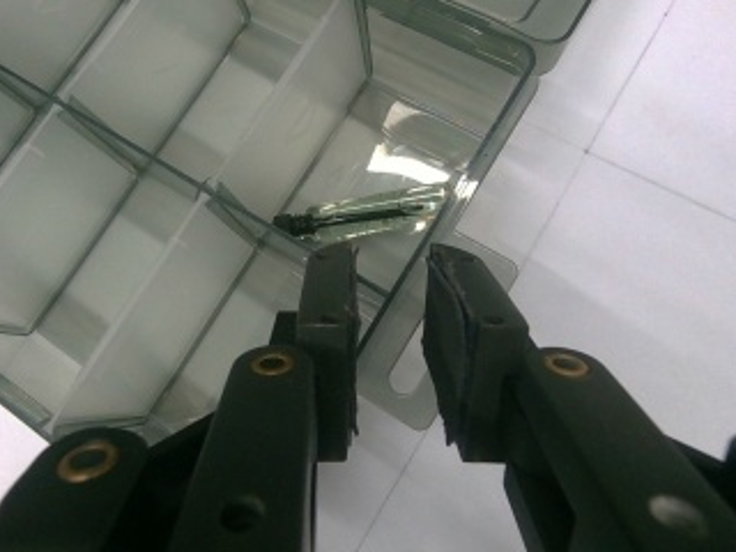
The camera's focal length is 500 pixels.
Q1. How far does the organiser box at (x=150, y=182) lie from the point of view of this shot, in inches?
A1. 6.2 inches.

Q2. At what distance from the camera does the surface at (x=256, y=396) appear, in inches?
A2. 2.5 inches.

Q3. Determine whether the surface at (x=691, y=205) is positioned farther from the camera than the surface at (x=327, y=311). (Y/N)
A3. Y.

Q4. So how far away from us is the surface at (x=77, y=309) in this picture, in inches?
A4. 5.9 inches.

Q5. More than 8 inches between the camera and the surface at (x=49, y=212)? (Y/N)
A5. N.

